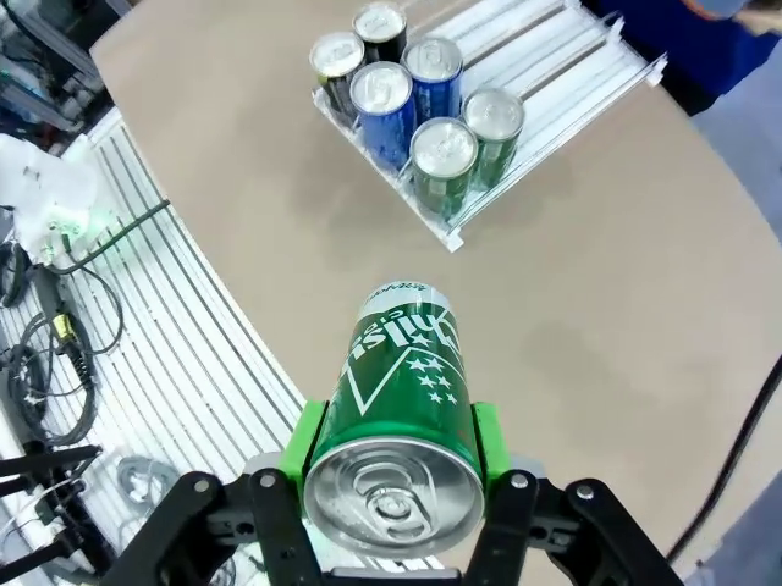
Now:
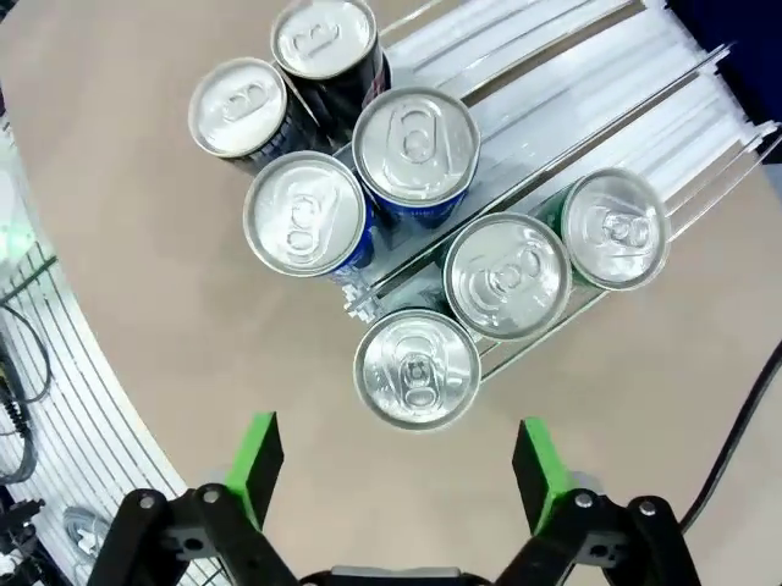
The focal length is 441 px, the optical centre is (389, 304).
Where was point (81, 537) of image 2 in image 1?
[133, 487]
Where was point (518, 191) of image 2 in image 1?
hidden
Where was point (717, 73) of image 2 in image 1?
[622, 40]
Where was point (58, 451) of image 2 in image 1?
[121, 401]
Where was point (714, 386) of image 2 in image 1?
[661, 239]
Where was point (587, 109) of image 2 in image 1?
[532, 70]
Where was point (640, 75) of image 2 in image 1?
[565, 47]
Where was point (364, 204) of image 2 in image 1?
[411, 82]
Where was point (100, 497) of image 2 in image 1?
[160, 439]
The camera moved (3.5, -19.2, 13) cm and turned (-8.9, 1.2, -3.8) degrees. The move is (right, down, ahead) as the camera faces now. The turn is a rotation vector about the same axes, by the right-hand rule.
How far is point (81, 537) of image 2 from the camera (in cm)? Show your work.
In image 1: (133, 487)
Lens distortion: too large to triangulate
Depth by eye: about 50.9 cm
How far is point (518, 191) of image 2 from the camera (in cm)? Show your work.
In image 1: hidden, so can't triangulate
Depth by eye: about 29.8 cm
